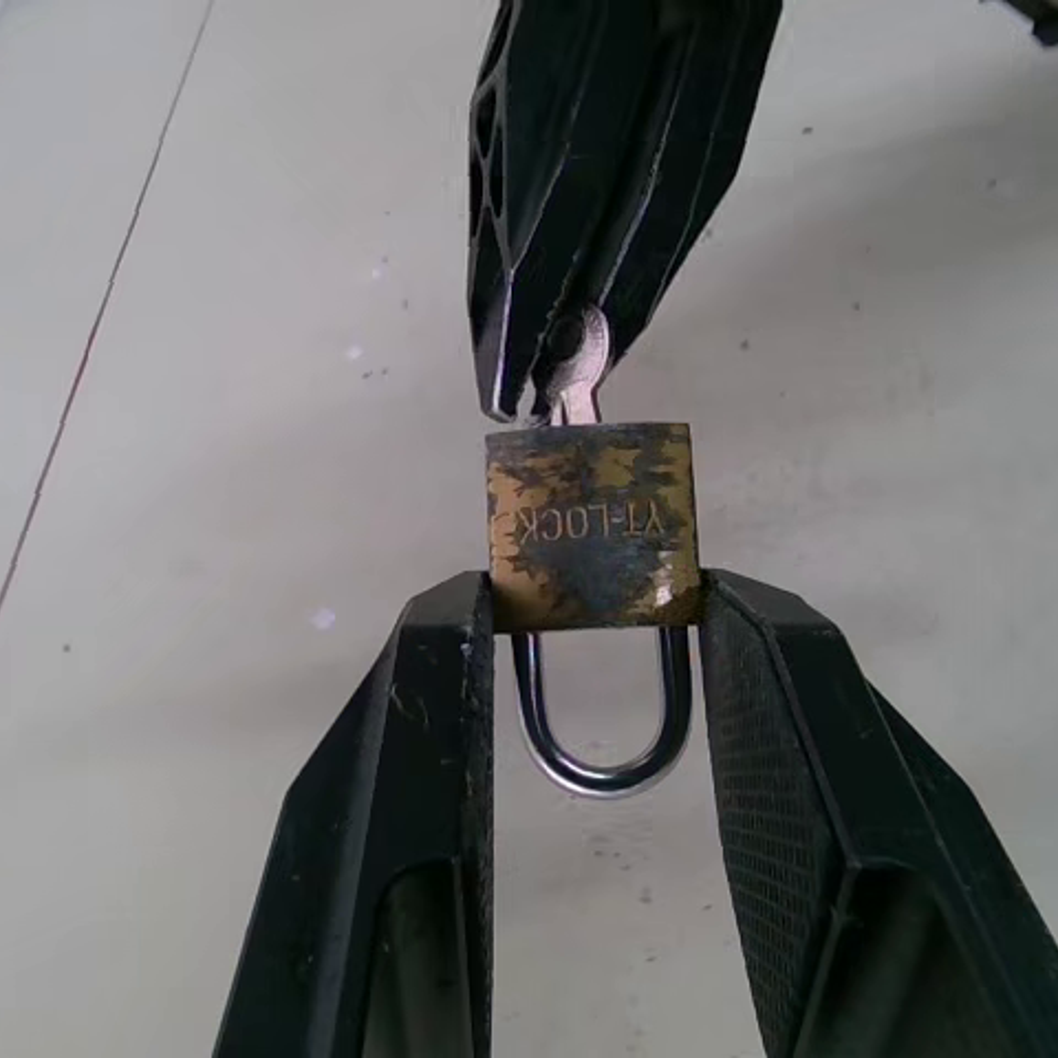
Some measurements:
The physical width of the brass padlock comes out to 0.023 m.
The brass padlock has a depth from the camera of 0.096 m.
